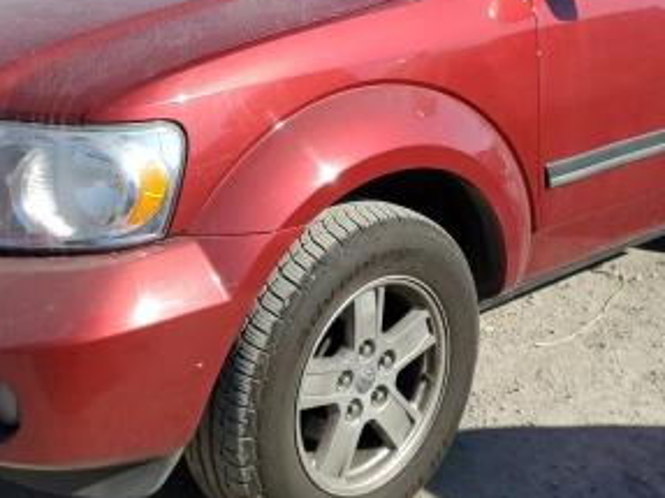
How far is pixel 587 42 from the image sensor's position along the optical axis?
134 inches

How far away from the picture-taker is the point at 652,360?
4.18 meters

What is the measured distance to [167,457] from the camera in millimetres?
2643

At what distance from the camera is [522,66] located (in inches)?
127

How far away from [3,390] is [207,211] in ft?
1.77

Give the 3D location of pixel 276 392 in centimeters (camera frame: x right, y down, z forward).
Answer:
(-12, 31, 270)

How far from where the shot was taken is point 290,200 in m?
2.65

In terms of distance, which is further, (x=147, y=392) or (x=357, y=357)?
(x=357, y=357)

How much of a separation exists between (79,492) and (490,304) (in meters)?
1.37

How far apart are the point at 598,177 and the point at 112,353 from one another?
1713mm

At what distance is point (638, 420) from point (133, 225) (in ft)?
6.25

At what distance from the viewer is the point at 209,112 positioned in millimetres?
2552

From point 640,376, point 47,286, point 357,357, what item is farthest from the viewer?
point 640,376

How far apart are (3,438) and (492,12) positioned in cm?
158

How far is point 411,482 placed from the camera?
3.16 m

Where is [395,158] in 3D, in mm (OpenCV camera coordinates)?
(146, -212, 2875)

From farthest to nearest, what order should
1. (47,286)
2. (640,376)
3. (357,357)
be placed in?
(640,376) > (357,357) > (47,286)

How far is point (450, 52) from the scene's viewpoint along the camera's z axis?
9.91ft

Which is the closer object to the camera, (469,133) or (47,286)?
(47,286)

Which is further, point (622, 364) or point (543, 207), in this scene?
point (622, 364)

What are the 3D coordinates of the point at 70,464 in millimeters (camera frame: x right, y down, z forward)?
(-528, 432, 2527)

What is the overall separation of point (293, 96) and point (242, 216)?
11.9 inches

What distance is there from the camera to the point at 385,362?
3036mm
